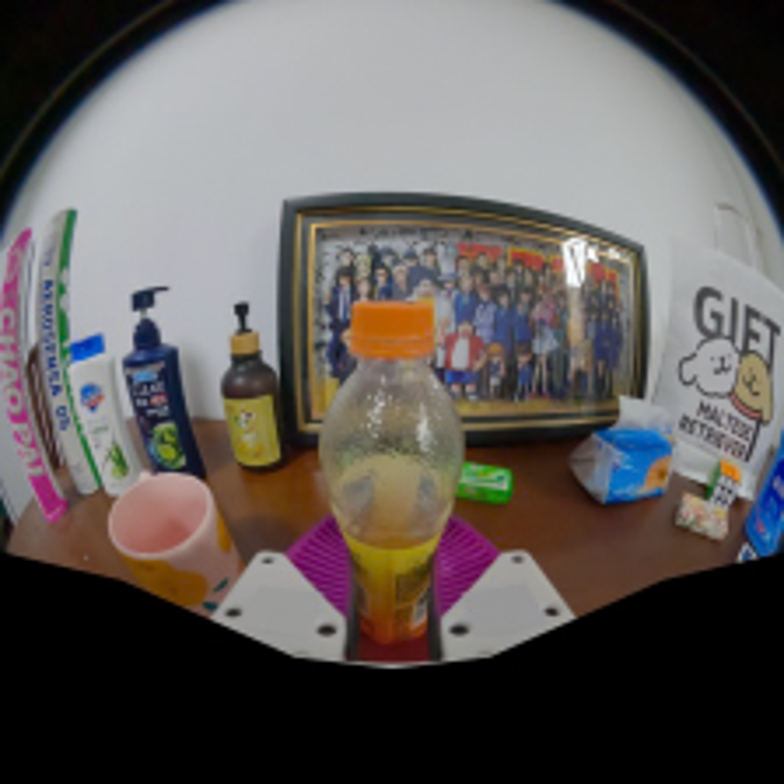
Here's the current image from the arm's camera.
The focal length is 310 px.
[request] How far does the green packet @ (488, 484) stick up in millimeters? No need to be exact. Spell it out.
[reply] Twenty-four millimetres.
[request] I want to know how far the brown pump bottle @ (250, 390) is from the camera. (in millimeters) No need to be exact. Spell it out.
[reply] Three hundred seventeen millimetres.
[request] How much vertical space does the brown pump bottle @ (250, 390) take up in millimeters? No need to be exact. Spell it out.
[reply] One hundred sixty-eight millimetres.
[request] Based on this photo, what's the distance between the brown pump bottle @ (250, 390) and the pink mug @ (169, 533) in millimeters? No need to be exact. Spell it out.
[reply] One hundred eighty-five millimetres.
